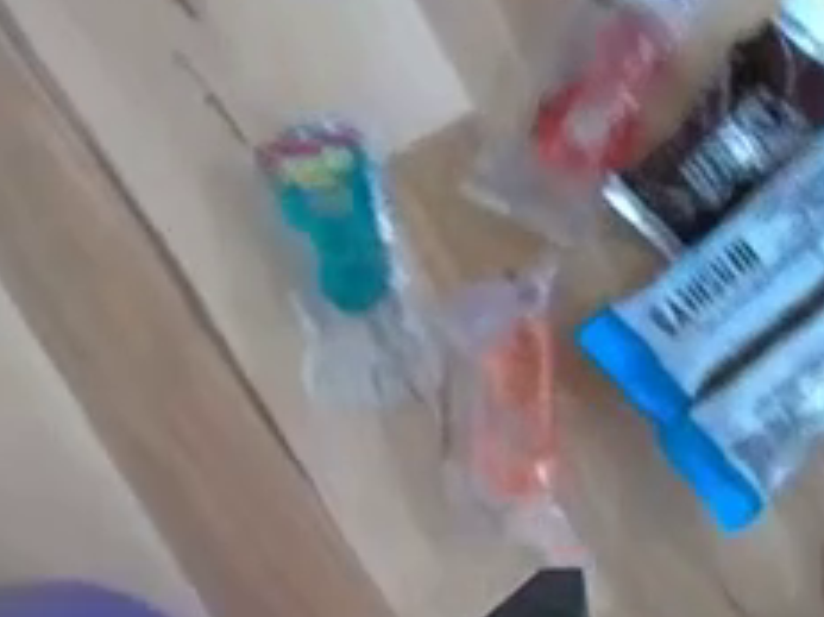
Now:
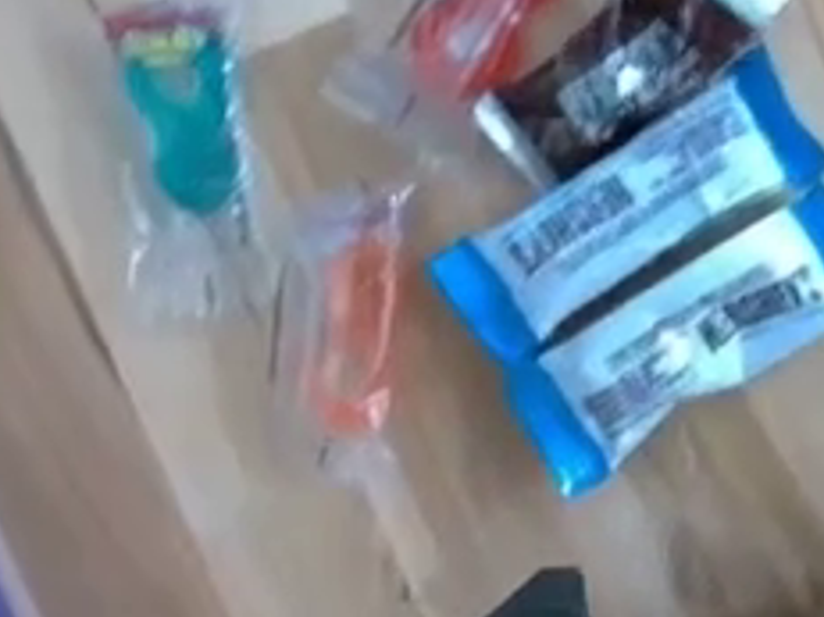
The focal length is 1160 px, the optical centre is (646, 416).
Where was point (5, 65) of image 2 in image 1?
[165, 198]
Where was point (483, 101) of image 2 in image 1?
[609, 181]
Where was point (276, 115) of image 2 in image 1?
[417, 212]
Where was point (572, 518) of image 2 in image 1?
[727, 550]
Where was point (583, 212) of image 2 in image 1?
[715, 275]
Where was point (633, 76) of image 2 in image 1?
[746, 143]
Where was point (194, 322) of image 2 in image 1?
[367, 412]
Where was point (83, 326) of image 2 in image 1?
[265, 426]
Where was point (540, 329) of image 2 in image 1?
[688, 387]
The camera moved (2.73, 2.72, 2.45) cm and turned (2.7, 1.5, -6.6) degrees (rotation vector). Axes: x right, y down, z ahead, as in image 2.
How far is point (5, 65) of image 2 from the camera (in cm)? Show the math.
Match in image 1: (165, 198)
Lens distortion: small
With the camera's turn undone = (165, 198) rotated by (-2.7, -1.5, 6.6) degrees = (159, 196)
Parallax in x = 159 - 5 = 154 px
Pixels from centre = 159 - 646 = -487 px
Depth = (focal length · move right - pixels from centre · move ahead) / parallax = (1160 · 2.73 - (-487) · 2.45) / 154 = (3166.8 - (-1193.15)) / 154 = 4359.95 / 154 = 28.3 cm
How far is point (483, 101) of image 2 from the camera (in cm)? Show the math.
Match in image 1: (609, 181)
Lens distortion: small
With the camera's turn undone = (609, 181) rotated by (-2.7, -1.5, 6.6) degrees = (603, 233)
Parallax in y = 233 - 101 = 132 px
Pixels from centre = 233 - 416 = -183 px
Depth = (focal length · move down - pixels from centre · move ahead) / parallax = (1160 · 2.72 - (-183) · 2.45) / 132 = (3155.2 - (-448.35)) / 132 = 3603.55 / 132 = 27.3 cm
